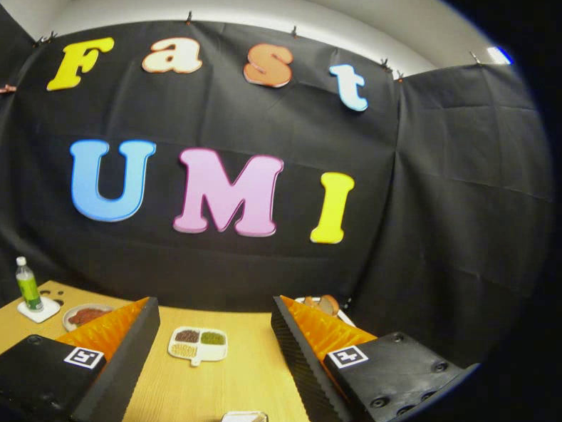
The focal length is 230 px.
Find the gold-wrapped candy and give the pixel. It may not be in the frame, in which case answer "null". null
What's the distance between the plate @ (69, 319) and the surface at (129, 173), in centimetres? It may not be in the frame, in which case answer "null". 58.4
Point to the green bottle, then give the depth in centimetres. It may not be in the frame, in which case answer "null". (28, 285), 32.4 cm
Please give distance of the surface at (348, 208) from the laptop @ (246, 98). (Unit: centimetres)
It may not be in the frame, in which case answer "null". null
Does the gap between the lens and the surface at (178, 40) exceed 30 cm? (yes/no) Yes.
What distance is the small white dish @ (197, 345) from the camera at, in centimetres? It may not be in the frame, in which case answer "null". 49.4
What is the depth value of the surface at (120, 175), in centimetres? 63.2
